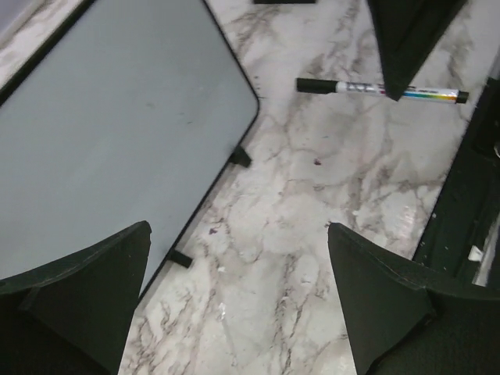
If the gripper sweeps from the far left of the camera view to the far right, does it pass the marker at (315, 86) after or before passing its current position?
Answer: After.
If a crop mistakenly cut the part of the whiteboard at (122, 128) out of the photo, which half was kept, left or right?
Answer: Right.
